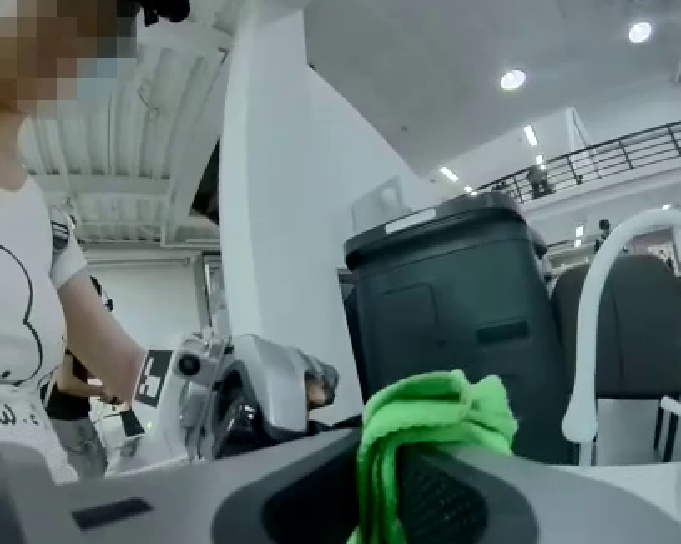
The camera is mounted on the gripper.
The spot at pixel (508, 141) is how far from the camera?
4420 millimeters.
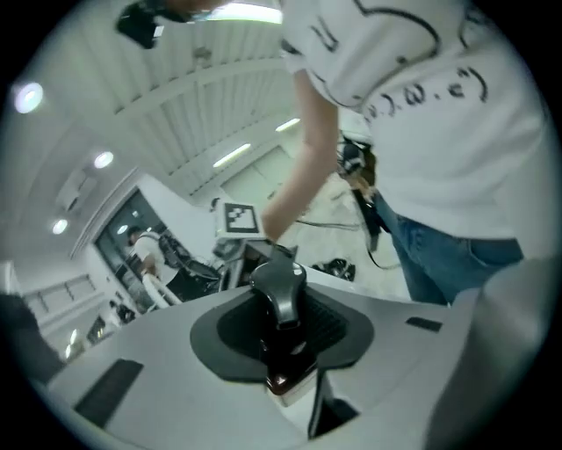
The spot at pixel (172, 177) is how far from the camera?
2423 millimeters.
